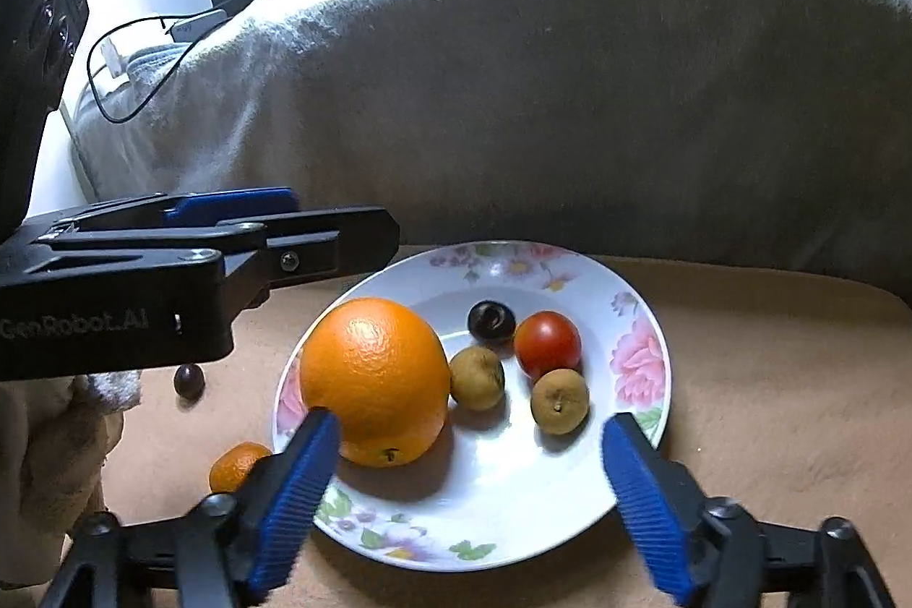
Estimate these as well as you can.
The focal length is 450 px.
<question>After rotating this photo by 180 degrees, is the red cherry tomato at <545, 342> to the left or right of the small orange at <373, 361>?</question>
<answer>Left.</answer>
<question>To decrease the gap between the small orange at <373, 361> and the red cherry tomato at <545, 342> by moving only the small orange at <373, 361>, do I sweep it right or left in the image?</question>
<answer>Right.</answer>
